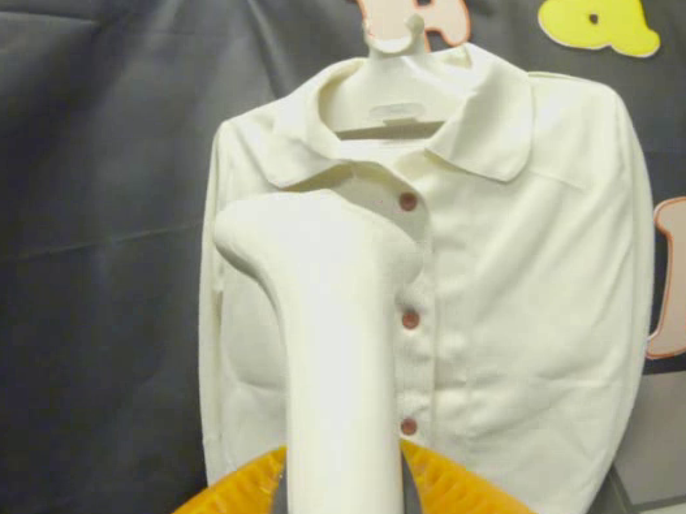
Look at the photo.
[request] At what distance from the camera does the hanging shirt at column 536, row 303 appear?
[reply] about 28.9cm
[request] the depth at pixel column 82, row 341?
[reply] about 45.2cm
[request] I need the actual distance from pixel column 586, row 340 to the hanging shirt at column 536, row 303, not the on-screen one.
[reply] about 5.1cm
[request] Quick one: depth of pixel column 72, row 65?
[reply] about 44.7cm
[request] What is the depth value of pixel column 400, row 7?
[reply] about 63.5cm
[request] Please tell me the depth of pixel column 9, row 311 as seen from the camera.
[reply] about 38.3cm
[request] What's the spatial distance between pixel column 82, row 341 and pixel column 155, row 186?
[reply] about 26.1cm
